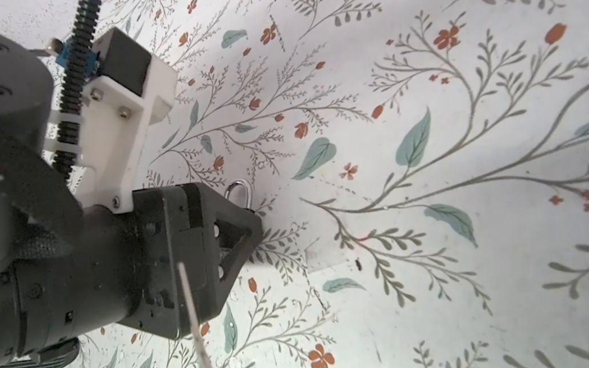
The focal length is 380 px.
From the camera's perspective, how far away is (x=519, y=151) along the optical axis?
20.1 centimetres

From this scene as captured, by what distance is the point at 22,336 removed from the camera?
0.125 meters

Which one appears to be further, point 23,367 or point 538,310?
point 538,310

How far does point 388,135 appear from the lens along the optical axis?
9.38 inches

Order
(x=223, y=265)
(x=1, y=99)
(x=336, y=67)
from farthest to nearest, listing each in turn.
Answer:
1. (x=336, y=67)
2. (x=223, y=265)
3. (x=1, y=99)

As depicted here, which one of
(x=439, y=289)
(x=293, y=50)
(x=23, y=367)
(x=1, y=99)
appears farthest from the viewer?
(x=293, y=50)

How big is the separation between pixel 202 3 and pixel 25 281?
1.154ft

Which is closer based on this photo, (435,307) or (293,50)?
(435,307)

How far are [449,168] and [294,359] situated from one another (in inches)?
5.06

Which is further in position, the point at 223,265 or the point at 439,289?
the point at 223,265

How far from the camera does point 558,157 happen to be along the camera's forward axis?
193 millimetres

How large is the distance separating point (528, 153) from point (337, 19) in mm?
151

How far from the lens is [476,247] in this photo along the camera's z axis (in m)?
0.197

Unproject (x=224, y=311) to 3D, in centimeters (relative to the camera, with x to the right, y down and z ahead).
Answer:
(-4.9, 8.3, 26.0)

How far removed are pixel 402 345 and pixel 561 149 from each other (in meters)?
0.107

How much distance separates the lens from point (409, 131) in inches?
9.15

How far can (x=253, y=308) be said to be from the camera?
0.248 metres

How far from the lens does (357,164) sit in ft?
0.796

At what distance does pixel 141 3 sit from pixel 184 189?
42.3cm

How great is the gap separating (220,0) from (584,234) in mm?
340

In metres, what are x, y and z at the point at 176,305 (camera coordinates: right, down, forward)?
(-0.053, 0.051, 0.164)

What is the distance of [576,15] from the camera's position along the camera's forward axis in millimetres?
208

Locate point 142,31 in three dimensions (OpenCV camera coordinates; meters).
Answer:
(-0.195, -0.184, 0.463)
